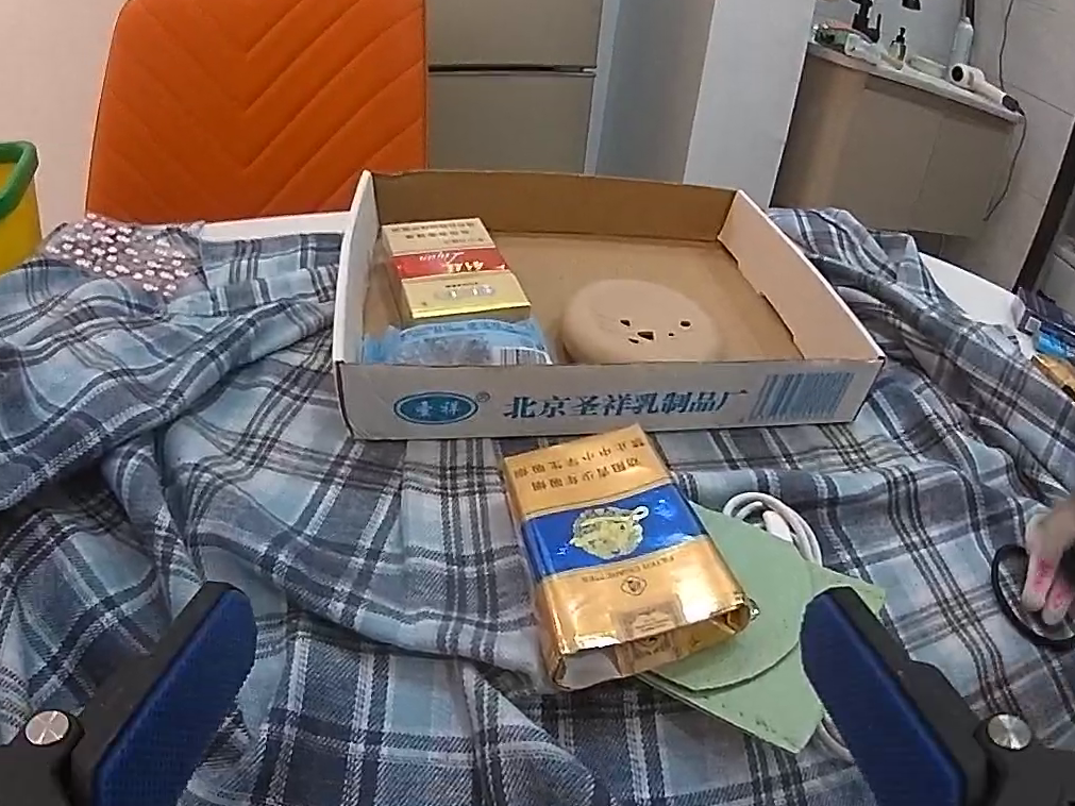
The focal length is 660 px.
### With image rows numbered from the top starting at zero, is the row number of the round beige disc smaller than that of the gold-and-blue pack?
yes

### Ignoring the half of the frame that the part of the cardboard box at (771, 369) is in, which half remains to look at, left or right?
left

